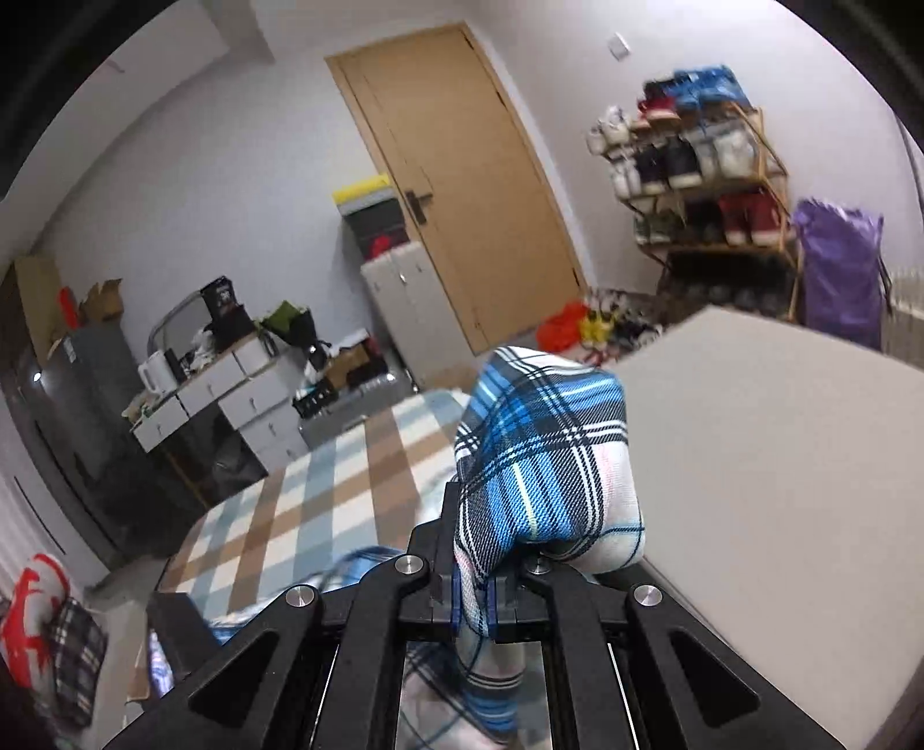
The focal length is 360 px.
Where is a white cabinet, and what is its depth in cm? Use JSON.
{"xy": [405, 306], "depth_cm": 138.0}
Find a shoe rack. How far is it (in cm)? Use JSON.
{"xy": [705, 173], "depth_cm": 68.4}
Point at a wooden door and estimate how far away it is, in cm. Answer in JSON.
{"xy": [462, 185], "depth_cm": 166.3}
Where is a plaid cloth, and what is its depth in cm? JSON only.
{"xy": [543, 456], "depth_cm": 8.1}
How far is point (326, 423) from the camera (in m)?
1.241
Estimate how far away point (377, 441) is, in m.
0.576
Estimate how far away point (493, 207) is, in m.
1.746
